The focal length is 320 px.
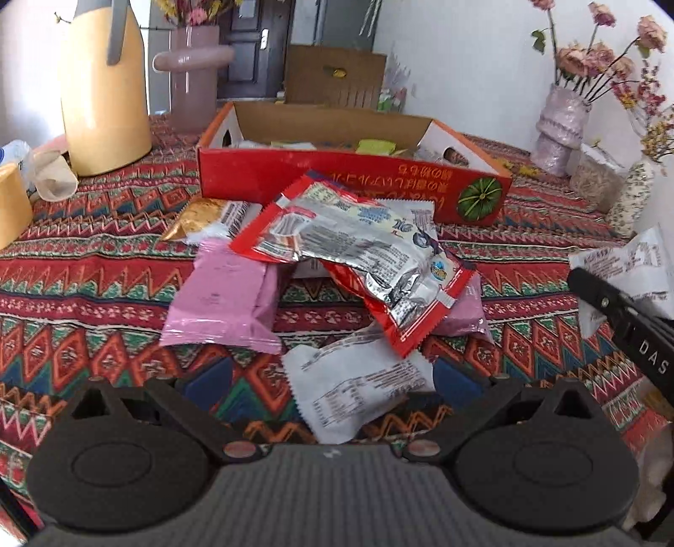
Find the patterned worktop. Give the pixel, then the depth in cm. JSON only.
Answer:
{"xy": [84, 269], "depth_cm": 20.5}

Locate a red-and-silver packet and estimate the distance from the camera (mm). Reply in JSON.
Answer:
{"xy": [358, 256], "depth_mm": 188}

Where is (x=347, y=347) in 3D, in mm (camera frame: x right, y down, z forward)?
(8, 36, 167)

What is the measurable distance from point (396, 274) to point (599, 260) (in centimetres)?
14.2

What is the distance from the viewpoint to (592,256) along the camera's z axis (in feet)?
0.514

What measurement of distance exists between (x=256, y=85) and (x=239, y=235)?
4.707m

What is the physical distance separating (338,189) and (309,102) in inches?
42.02

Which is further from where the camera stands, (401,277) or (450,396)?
(401,277)

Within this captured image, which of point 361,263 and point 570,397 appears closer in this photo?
point 570,397

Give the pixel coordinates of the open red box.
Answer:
(350,184)

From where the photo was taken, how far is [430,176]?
281 mm

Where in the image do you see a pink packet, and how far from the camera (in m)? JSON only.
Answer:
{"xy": [223, 298], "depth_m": 0.181}

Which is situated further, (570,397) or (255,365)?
(255,365)

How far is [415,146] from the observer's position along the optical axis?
483mm

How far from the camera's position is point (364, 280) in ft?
0.601

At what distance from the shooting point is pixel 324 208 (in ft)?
0.716

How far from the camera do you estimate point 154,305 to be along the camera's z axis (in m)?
0.195

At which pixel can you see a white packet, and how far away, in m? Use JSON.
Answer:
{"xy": [354, 391], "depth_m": 0.149}

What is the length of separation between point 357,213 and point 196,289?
120mm

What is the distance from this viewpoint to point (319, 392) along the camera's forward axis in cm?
15.8

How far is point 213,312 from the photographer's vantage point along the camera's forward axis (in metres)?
0.171

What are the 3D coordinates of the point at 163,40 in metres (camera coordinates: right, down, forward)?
(-1.577, -2.231, 1.952)
